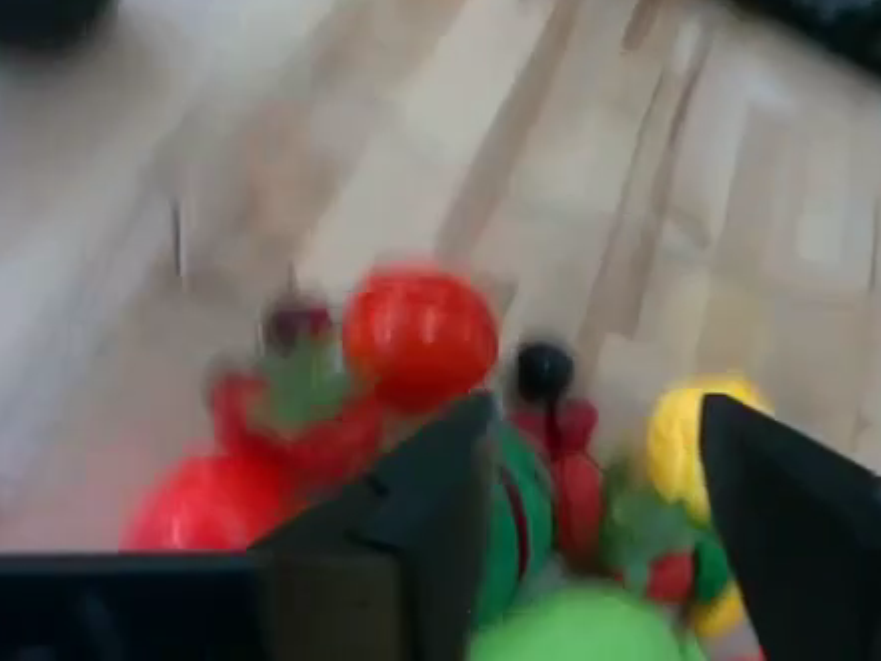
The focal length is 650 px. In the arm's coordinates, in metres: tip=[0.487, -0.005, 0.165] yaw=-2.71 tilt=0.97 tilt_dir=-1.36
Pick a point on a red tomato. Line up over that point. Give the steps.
Red tomato: at (419, 333)
Spot straight below the gripper: (441, 583)
Error right in the picture ≈ -0.024 m
Error up in the picture ≈ 0.064 m
Picture right, in the arm's axes = (cos(yaw), sin(yaw)) = (cos(-2.71), sin(-2.71)) = (-0.908, -0.418)
Picture up, in the arm's axes = (-sin(yaw), cos(yaw)) = (0.418, -0.908)
Move = error right * picture right + error up * picture up = -0.024 * (-0.908, -0.418) + 0.064 * (0.418, -0.908) = (0.049, -0.048) m
New position = tip + move = (0.487, -0.005) + (0.049, -0.048) = (0.536, -0.053) m
Distance to move = sqrt(0.049^2 + (-0.048)^2) = 0.069 m
Lined up before the move (within 0.02 m)? 0.069 >= 0.02, so no
